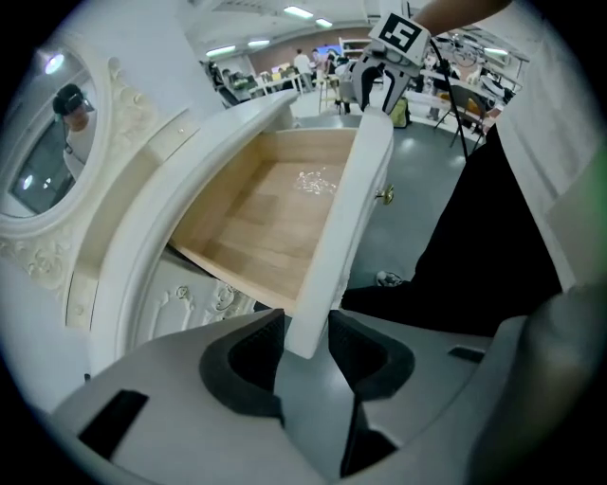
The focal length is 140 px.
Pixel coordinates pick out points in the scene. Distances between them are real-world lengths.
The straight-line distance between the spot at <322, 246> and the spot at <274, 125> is 39 cm.
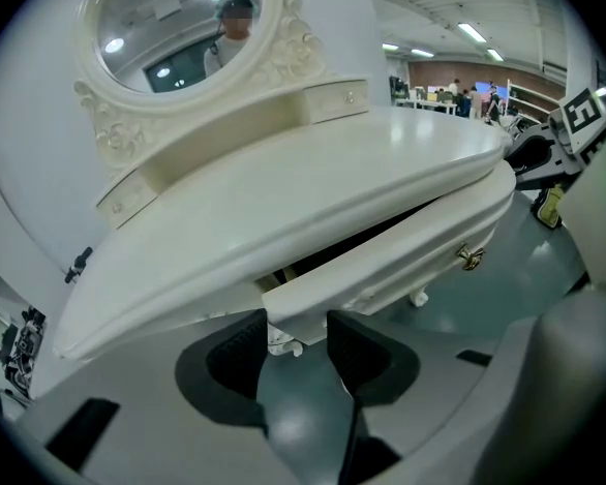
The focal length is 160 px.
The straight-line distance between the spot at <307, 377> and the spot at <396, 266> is 74 cm.
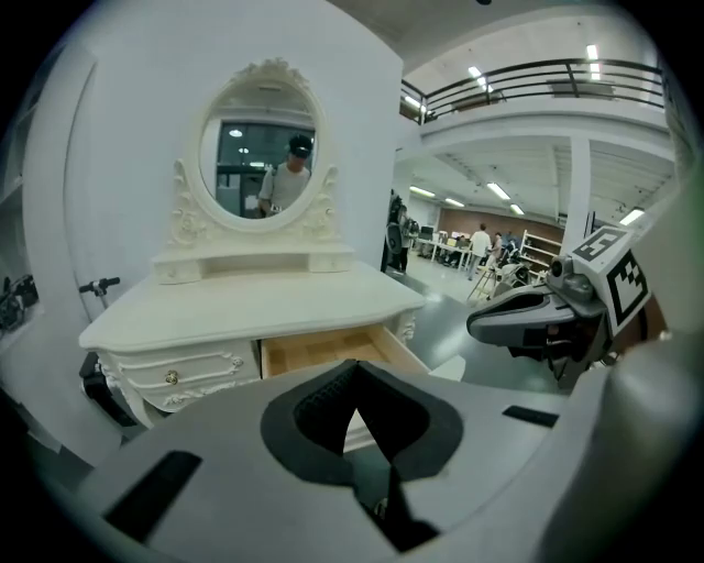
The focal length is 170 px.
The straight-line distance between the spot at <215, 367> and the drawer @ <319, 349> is 26 cm.
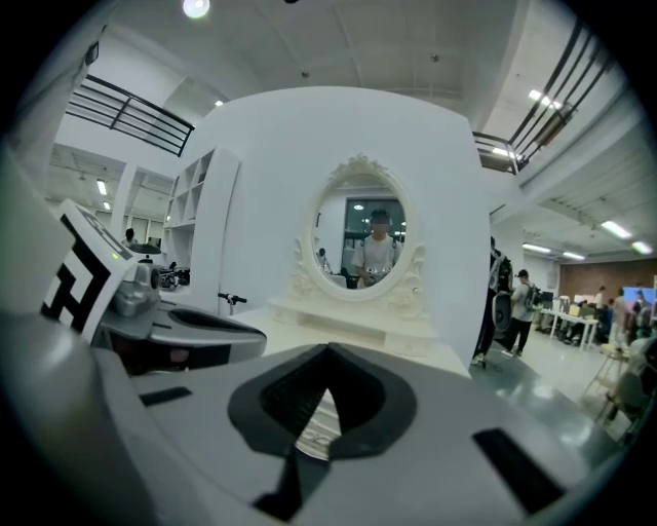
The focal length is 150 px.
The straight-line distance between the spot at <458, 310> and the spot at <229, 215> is 157 cm.
